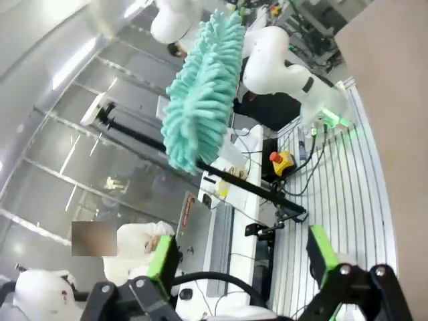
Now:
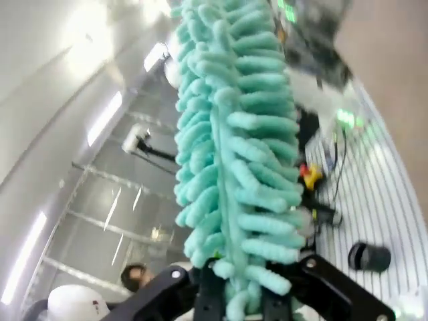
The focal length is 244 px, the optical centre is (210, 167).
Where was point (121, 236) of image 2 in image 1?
[74, 186]
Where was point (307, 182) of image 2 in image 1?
[275, 168]
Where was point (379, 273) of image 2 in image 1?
hidden
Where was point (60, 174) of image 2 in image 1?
[20, 118]
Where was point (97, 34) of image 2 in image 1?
out of view
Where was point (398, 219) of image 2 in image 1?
[368, 234]
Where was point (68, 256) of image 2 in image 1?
[21, 207]
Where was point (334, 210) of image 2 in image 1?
[300, 207]
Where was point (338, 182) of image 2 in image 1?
[309, 177]
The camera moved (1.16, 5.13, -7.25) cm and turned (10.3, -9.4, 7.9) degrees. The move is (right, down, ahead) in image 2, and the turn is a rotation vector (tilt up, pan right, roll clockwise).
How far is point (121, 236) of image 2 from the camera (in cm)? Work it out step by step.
Same point in image 1: (74, 186)
Lens distortion: too large to triangulate
Depth by eye ≈ 247.2 cm
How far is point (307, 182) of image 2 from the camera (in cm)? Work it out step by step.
Same point in image 1: (275, 168)
Lens distortion: too large to triangulate
Depth by eye ≈ 83.8 cm
